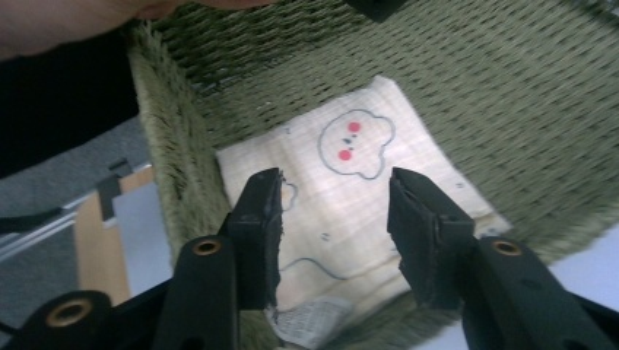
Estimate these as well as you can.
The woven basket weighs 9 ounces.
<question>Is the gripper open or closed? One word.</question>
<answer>Open</answer>
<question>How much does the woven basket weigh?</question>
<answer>The woven basket weighs 9 ounces.</answer>
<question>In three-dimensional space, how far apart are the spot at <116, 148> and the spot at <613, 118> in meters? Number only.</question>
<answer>1.384</answer>
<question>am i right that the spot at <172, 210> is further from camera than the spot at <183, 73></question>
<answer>No.</answer>
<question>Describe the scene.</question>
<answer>A pale cloth with a simple cartoon face design lies in a green woven basket. Two dark gripper fingers reach in from the bottom of the view, and part of a person's skin shows at the top left. Outside the basket there is a grey floor and some flat items on the left.</answer>
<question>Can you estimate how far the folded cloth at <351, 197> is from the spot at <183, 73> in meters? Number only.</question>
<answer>0.178</answer>
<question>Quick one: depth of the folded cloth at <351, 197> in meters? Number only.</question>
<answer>0.208</answer>
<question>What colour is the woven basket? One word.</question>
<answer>Green</answer>
